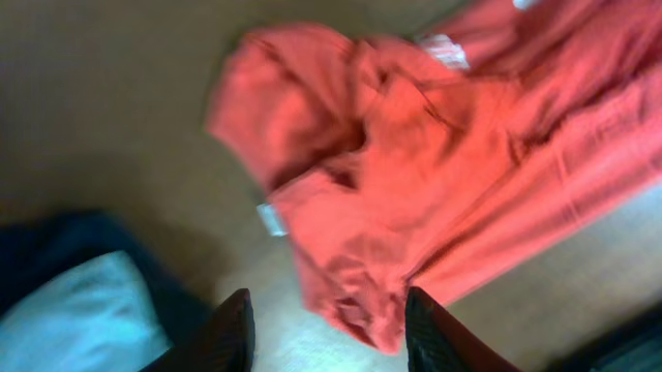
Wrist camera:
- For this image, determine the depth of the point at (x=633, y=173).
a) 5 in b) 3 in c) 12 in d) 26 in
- c
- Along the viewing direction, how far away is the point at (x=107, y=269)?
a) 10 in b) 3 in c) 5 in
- a
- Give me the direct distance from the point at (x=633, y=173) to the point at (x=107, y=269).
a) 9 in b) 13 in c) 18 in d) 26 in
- c
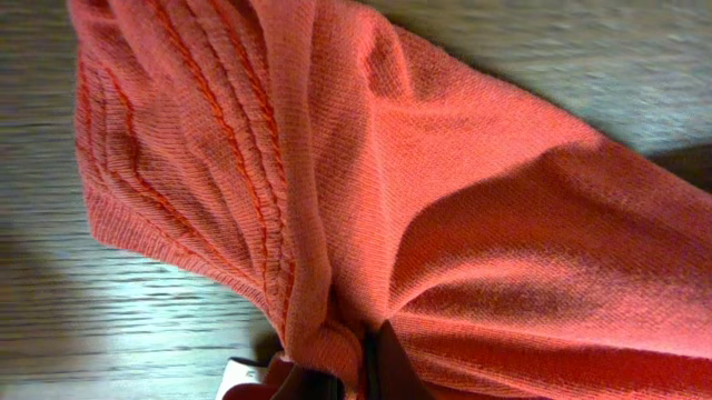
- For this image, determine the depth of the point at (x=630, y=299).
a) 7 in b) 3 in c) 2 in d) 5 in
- b
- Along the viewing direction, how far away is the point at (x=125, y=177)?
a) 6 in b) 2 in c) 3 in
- c
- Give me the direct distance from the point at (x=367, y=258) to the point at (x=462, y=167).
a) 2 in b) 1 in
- b
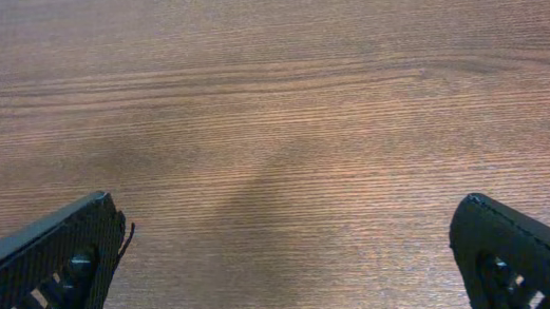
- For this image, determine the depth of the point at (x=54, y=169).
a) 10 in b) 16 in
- a
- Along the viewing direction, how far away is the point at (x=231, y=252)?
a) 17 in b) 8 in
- b
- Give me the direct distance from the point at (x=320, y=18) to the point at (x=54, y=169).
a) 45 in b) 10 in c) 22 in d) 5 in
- b
